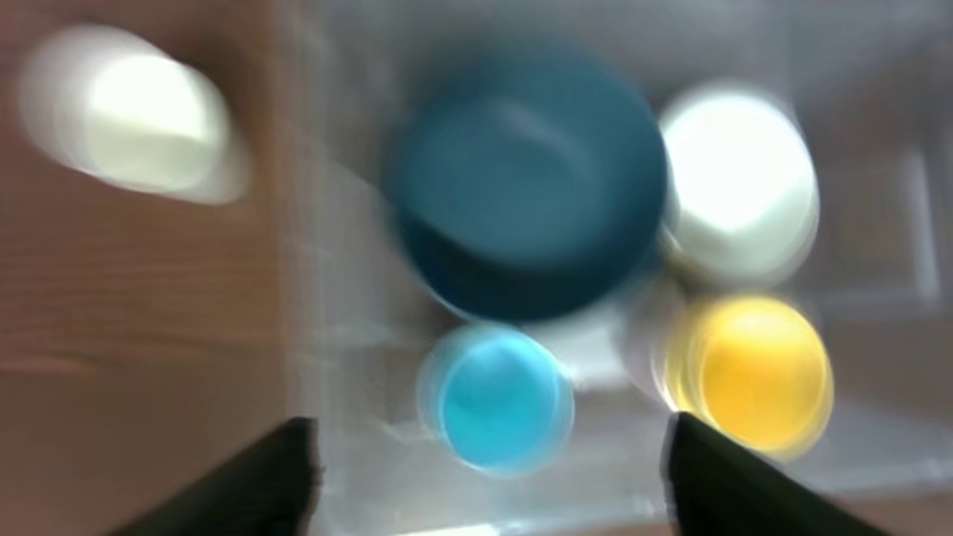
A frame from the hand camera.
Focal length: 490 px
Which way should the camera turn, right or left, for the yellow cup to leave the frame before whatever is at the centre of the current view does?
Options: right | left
left
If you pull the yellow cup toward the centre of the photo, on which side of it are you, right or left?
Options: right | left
left
